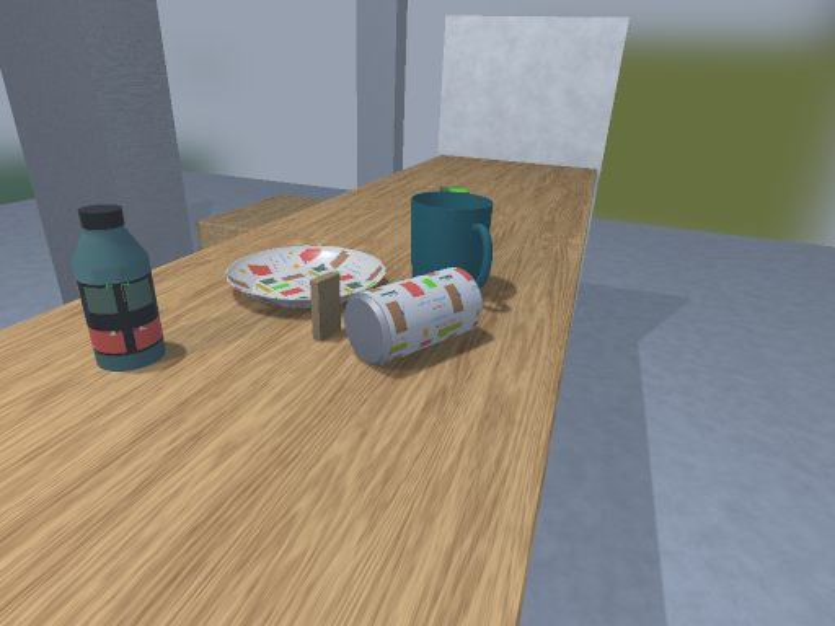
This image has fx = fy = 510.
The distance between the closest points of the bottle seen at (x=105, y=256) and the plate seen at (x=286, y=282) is 95 millimeters.
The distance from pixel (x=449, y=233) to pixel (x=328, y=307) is 158 millimeters.
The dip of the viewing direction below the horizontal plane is 25°.
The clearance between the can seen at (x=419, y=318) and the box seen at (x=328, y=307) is 27 millimeters.
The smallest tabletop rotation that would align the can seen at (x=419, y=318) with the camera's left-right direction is 41°.
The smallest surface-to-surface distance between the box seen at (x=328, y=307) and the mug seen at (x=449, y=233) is 123 millimeters.
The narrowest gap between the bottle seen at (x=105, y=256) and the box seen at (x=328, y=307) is 130 millimeters.
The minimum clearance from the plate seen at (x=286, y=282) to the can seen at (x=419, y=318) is 61 millimeters.
